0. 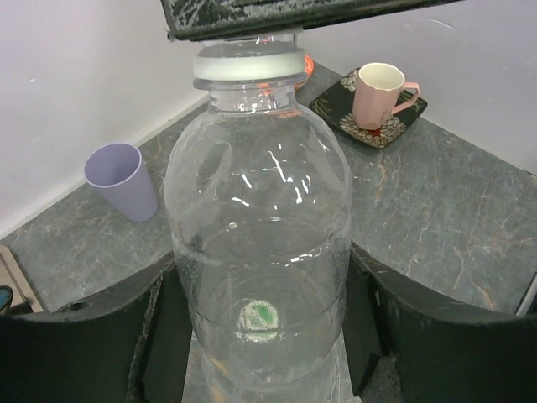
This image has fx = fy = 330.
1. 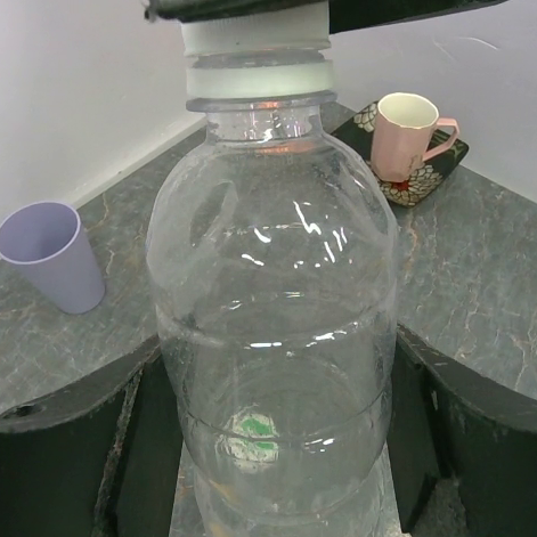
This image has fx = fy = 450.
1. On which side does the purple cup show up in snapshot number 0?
left
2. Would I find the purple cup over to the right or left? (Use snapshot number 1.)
left
